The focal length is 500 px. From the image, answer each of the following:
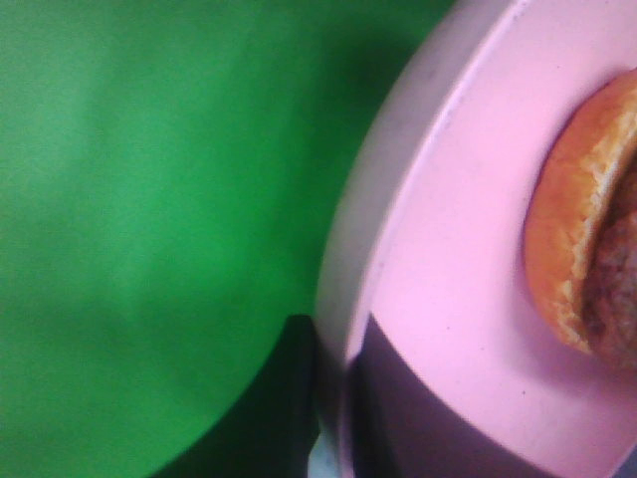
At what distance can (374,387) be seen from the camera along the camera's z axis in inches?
3.32

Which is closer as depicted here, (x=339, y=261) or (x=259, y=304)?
(x=339, y=261)

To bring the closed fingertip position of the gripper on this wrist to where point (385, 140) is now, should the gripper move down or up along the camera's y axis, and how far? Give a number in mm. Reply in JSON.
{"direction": "up", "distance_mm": 46}

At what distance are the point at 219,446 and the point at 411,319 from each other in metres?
0.083

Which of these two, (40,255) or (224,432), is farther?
(40,255)

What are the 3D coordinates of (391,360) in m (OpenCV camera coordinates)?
(0.014, 0.026, 0.094)

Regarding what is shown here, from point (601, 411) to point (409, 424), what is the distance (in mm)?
157

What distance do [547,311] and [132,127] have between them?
14.8cm

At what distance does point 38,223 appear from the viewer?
0.510 feet

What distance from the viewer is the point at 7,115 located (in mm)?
144

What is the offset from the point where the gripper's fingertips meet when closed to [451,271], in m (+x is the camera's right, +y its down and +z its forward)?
(0.039, -0.016, 0.027)

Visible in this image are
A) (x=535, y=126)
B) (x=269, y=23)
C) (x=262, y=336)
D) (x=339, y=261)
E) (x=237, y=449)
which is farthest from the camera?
(x=262, y=336)

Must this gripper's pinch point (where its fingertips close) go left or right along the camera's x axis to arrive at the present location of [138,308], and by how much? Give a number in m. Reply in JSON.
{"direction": "left", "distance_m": 0.067}

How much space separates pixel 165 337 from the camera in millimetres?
195

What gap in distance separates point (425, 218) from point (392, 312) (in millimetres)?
26

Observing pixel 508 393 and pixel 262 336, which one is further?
pixel 262 336

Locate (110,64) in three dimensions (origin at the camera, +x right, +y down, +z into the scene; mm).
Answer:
(-65, -49, 156)

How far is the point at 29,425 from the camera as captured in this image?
17.4cm

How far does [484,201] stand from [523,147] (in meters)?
0.020

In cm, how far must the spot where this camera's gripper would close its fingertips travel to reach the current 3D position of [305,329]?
1.6

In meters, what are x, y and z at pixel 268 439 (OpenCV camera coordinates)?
(-0.007, 0.030, 0.068)

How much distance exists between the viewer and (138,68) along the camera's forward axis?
0.162 meters

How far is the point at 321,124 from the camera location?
209 mm

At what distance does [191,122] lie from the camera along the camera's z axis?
6.96 inches

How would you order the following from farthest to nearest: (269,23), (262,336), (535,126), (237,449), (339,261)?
(262,336) → (269,23) → (535,126) → (339,261) → (237,449)

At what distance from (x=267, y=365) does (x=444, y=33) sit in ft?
0.228

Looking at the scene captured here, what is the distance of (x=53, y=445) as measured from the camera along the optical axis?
18.3 cm
